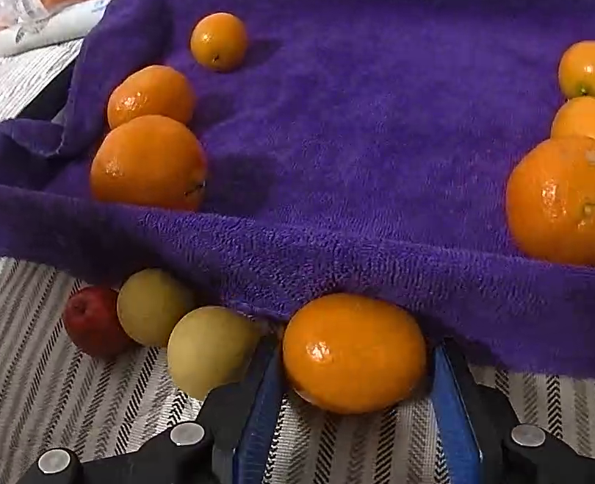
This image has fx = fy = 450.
What margin of depth does the red fruit near (92, 322) have over the loose orange near (355, 355)? -> 3.2cm.
how much further back is the point at (88, 104) compared to the purple towel near (385, 115) -> 3.4cm.
What's the distance from my viewpoint to the point at (574, 305)? -> 9.3cm.
What's the depth to the point at (462, 19)? -> 22.2cm.
i need the depth for the point at (278, 9) -> 25.6cm.
Estimate how far the point at (278, 9) lies from the purple towel near (385, 115) in the physical scene. -> 12.4cm.
How far does the point at (314, 182) lie from the point of view of this shot? -> 16.9cm.
